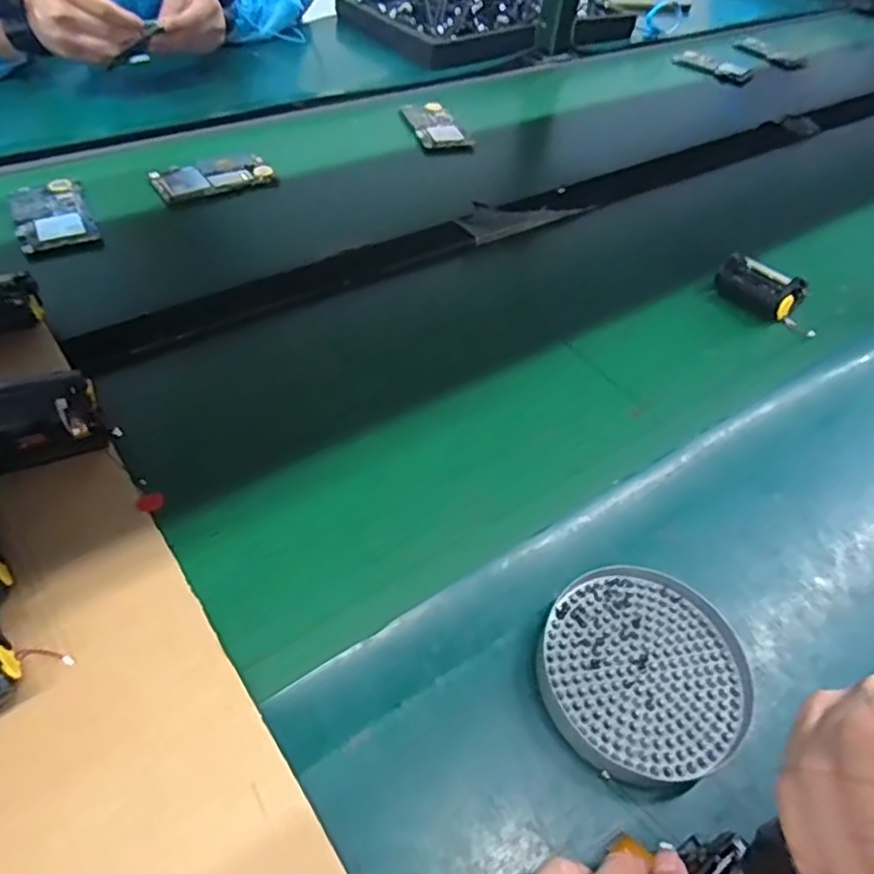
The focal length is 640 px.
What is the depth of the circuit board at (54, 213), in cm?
61.7
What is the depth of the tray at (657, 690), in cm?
35.7
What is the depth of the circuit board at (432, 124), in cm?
82.2
